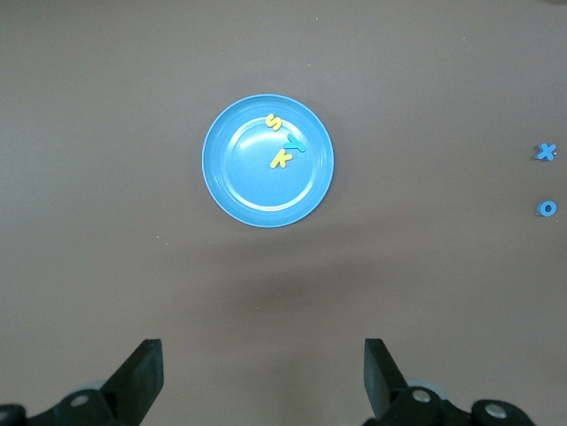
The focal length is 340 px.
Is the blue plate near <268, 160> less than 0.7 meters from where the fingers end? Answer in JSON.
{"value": true}
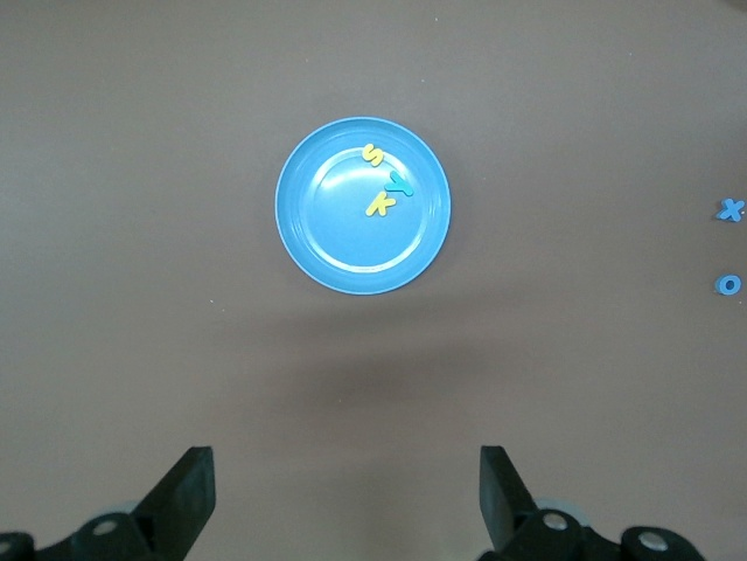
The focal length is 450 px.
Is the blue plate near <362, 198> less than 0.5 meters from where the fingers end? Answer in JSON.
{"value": true}
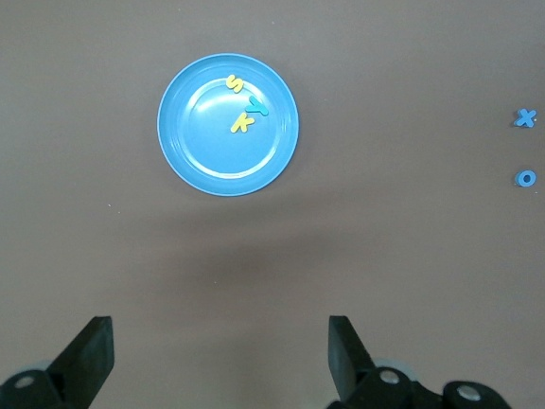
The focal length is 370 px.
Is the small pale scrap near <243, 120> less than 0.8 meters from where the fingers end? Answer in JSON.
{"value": true}
